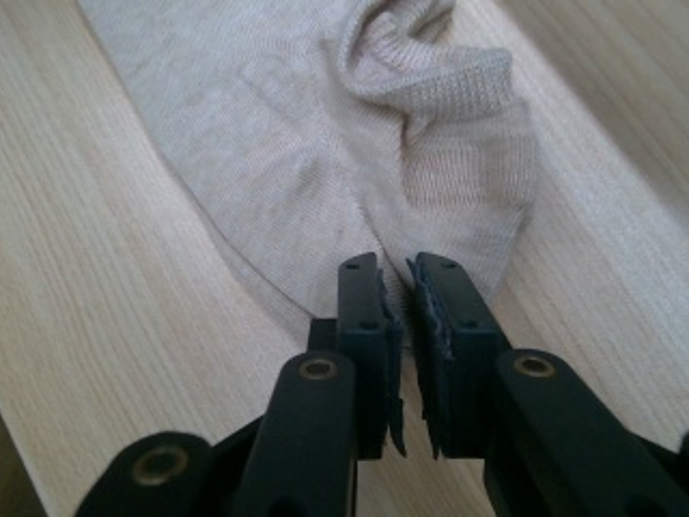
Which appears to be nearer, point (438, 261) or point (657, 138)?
point (438, 261)

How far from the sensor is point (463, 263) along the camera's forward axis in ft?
0.329

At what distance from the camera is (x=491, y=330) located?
0.218 ft

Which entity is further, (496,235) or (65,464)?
(65,464)

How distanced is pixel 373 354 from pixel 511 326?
0.057m

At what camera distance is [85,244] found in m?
0.132

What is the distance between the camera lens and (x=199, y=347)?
0.123m

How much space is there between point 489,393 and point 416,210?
46 mm

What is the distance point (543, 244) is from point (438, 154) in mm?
36

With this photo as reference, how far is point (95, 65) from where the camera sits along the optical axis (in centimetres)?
13.9

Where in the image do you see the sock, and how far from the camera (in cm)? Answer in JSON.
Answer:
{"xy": [332, 138], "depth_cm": 11.8}

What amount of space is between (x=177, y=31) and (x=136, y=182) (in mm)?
46

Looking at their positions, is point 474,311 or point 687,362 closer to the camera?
point 474,311

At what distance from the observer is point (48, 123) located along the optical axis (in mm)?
139

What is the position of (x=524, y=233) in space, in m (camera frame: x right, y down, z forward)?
(0.044, -0.006, 0.112)

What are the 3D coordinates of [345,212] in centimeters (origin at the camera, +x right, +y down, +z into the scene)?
(0.0, -1.1, 10.7)

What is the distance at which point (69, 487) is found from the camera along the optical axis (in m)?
0.124

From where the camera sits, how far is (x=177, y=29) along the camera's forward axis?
13.6 centimetres
